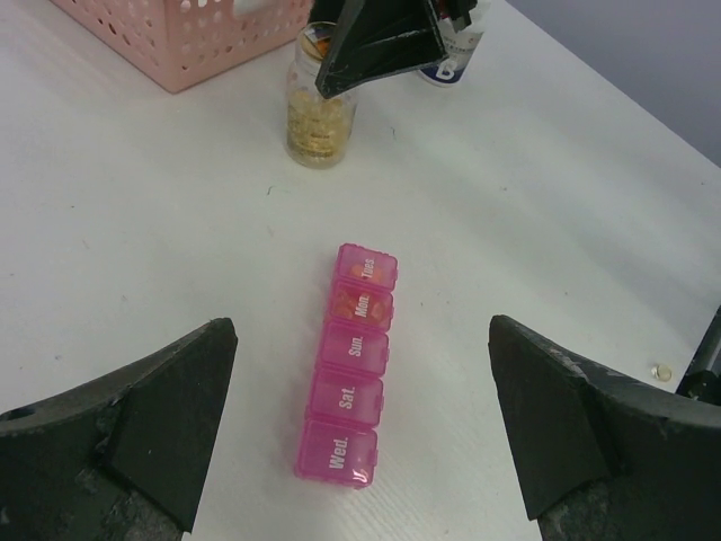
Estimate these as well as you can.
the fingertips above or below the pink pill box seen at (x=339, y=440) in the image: above
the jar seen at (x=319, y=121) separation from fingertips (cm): 20.5
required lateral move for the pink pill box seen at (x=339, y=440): left
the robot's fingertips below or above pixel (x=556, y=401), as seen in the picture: above
